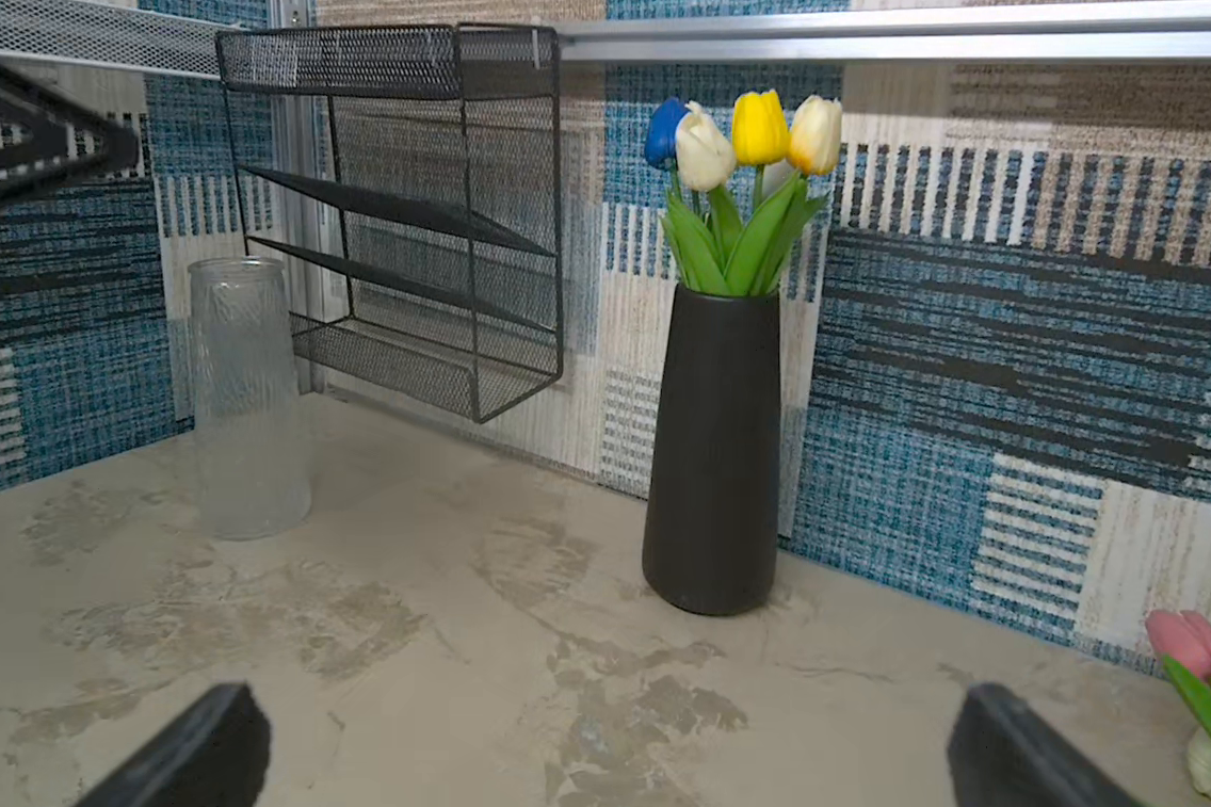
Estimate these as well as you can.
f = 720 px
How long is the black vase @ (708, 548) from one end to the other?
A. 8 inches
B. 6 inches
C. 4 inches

A. 8 inches

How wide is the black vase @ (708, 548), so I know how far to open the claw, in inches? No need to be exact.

3 inches

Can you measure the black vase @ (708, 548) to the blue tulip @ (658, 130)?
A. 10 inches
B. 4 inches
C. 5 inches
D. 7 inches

A. 10 inches

